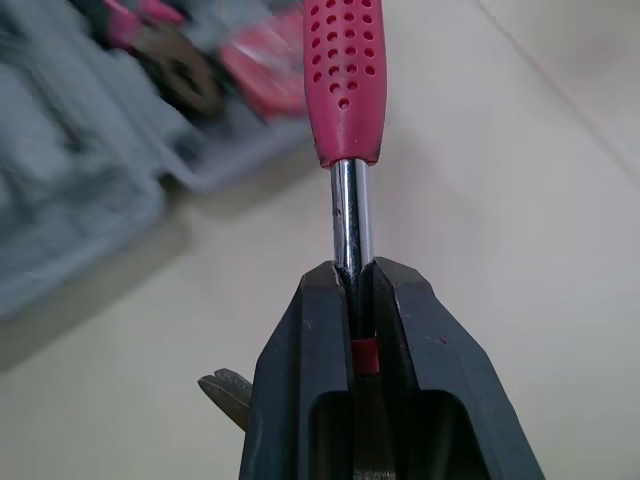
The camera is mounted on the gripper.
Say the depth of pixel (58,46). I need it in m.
About 0.182 m from the camera.
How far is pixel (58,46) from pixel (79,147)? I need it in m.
The distance is about 0.052 m.
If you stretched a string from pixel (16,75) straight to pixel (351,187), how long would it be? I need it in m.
Roughly 0.181 m.
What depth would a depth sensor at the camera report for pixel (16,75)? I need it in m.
Approximately 0.180 m.
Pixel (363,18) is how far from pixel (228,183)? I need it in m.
About 0.099 m.
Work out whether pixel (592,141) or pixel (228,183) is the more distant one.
Pixel (592,141), by depth.
